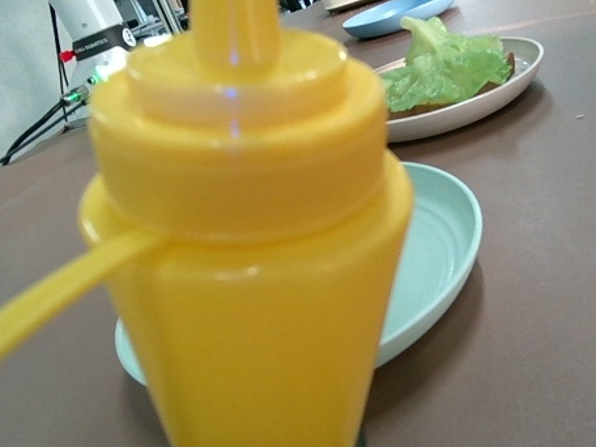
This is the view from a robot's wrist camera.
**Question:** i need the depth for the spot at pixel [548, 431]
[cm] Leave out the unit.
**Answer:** 15.9

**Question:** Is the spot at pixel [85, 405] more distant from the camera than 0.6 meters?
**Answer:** no

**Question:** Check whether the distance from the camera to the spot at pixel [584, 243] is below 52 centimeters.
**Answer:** yes

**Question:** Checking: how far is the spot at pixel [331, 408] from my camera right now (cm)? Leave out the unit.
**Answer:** 7.4

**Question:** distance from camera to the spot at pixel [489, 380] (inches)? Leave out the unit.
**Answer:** 7.3

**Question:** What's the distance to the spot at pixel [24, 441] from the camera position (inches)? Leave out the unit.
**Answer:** 10.0

